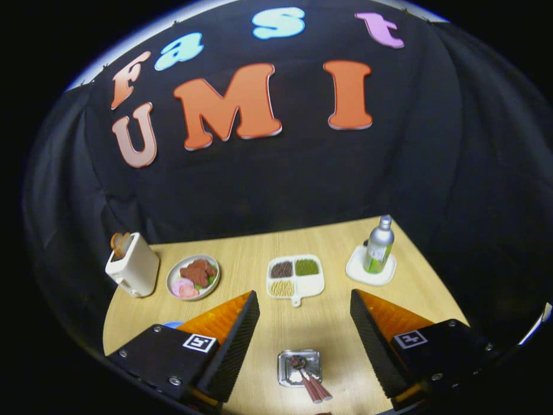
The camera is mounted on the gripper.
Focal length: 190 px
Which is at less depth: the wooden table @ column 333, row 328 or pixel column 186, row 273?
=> the wooden table @ column 333, row 328
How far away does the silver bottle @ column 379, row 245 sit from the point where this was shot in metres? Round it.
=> about 0.37 m
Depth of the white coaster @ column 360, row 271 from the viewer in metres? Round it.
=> about 0.45 m
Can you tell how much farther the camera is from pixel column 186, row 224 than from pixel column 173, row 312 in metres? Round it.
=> about 0.40 m
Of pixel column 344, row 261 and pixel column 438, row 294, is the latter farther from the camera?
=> no
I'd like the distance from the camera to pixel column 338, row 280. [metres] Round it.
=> about 0.46 m
